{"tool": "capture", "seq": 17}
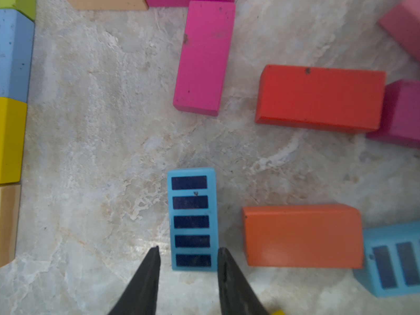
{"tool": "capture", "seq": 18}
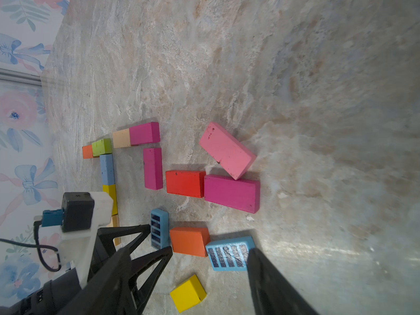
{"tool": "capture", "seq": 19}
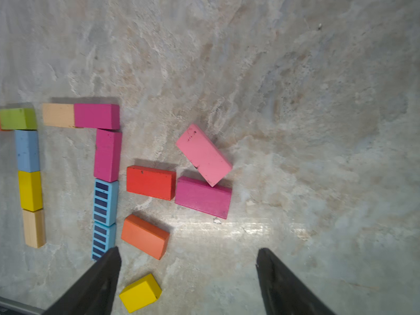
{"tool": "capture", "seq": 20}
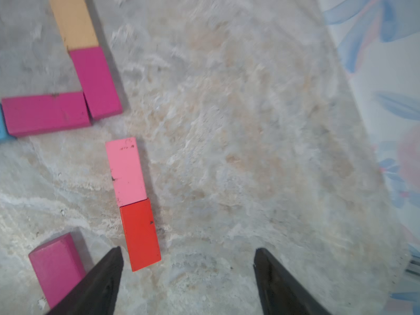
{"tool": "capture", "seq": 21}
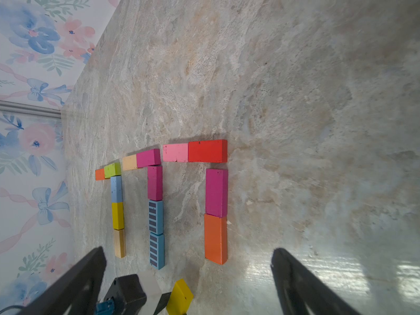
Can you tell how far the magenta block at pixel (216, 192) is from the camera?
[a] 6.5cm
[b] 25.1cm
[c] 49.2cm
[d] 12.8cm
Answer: [b]
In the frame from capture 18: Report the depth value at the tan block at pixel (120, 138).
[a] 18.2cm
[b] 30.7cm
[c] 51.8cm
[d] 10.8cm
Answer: [b]
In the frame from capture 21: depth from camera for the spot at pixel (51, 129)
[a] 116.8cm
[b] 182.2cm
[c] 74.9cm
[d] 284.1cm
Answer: [c]
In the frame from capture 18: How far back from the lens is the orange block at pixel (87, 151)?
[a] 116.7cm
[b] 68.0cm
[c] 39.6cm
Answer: [c]
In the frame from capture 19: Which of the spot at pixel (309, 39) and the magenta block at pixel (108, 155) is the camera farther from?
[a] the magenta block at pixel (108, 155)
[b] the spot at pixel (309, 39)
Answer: [a]
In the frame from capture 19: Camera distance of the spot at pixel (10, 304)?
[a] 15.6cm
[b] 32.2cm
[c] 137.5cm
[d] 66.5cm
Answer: [b]
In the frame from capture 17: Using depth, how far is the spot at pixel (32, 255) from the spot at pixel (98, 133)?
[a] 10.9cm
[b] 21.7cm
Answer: [a]
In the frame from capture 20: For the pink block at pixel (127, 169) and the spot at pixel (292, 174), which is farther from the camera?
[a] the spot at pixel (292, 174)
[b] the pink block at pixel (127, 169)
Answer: [a]
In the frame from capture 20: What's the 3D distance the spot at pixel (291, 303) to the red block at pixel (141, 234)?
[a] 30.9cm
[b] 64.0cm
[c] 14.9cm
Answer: [c]
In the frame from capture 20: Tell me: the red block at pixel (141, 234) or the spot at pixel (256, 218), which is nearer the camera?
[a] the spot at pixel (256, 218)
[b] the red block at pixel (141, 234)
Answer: [b]
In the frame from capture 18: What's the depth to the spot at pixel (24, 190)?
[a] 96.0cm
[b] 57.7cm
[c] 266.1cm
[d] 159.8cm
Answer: [b]
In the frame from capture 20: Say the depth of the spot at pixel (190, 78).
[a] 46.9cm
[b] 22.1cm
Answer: [b]
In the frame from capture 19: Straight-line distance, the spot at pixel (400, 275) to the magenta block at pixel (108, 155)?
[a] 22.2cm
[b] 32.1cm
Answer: [b]
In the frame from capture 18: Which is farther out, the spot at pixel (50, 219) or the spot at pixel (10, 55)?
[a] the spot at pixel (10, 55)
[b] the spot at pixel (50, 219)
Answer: [a]
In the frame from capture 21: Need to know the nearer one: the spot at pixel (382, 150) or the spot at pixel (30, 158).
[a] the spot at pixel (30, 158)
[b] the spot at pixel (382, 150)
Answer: [b]
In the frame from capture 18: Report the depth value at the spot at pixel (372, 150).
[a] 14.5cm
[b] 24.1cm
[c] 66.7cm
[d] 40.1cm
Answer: [a]
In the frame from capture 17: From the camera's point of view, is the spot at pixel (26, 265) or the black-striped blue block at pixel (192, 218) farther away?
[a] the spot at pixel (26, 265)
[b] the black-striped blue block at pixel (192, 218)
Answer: [a]
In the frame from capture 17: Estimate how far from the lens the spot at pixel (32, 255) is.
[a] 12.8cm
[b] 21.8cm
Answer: [a]
